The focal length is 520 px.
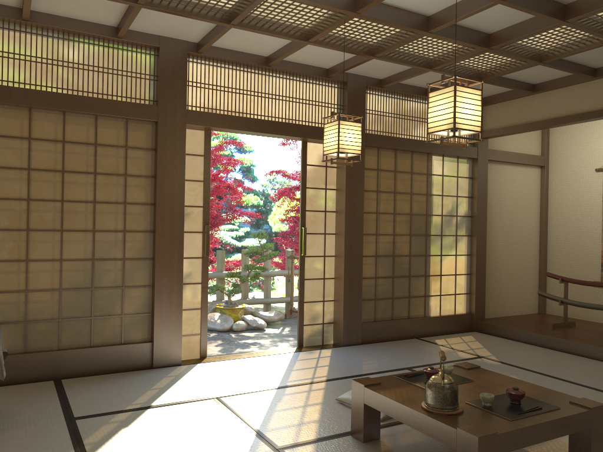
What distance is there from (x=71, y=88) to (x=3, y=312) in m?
1.93

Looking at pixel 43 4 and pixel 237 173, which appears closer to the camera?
pixel 43 4

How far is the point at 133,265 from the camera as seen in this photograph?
469 centimetres

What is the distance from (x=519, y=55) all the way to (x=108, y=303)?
14.3 ft

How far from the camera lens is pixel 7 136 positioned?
4.19m

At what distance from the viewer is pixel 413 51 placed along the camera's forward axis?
4.87 meters

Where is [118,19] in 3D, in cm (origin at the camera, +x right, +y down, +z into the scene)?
(-153, -172, 435)

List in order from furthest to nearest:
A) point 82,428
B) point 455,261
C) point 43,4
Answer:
point 455,261 → point 43,4 → point 82,428

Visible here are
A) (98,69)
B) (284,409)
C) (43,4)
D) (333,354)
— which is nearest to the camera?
(284,409)

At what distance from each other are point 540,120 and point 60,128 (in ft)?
16.6

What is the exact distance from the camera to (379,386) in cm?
315

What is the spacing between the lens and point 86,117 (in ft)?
14.7

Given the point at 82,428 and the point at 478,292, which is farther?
the point at 478,292

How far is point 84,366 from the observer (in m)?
4.45

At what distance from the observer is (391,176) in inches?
241

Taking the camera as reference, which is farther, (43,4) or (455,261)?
(455,261)

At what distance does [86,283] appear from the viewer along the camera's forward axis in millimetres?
4496

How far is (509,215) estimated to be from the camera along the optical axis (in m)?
7.13

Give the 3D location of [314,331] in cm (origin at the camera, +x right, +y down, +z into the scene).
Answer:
(15, 116, 576)

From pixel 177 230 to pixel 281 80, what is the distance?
1.91 m

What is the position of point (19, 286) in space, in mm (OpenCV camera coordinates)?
(-2290, 491, 4245)

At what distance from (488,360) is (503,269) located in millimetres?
2213

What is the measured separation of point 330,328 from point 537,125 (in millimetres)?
3325
